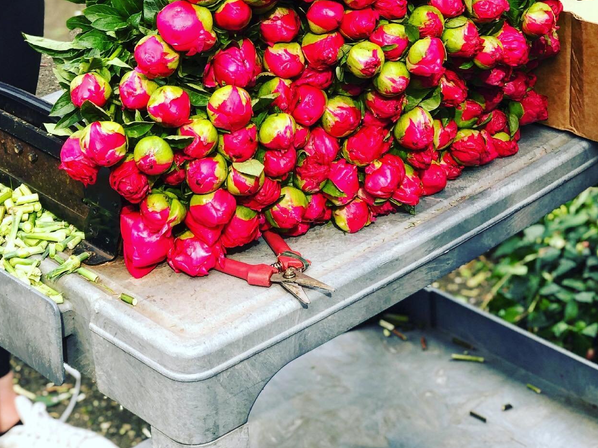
**How broad is the pruning shears at (x=277, y=270)?
Options: 0.04 metres | 0.02 metres | 0.03 metres | 0.06 metres**
0.06 metres

**What's the z-distance of the pruning shears at (x=277, y=270) from the camera?
Options: 1.83 metres | 1.17 metres**
1.83 metres

